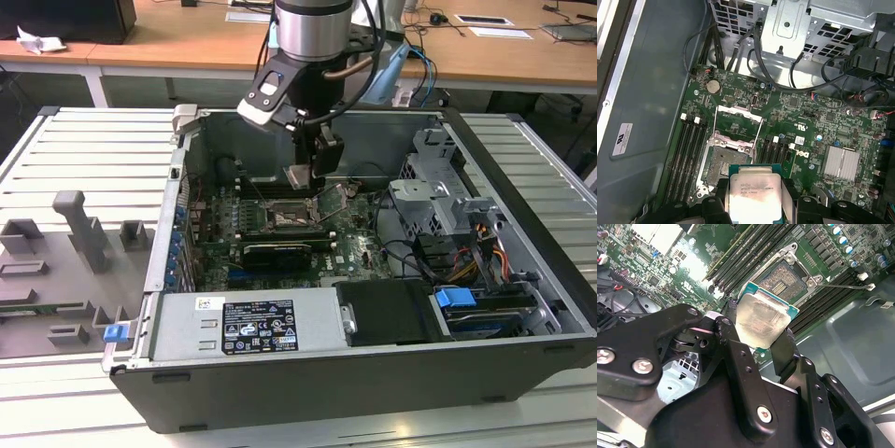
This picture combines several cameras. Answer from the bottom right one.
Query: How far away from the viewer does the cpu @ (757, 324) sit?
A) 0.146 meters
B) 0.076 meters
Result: A
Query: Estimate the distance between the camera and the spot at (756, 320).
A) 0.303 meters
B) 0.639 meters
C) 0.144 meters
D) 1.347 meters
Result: C
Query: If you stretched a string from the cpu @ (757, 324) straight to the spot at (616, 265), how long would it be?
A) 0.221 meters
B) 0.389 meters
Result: A
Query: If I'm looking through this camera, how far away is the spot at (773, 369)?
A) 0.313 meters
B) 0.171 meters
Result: A
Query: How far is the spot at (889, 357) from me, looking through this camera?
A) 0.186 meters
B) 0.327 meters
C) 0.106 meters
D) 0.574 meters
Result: A
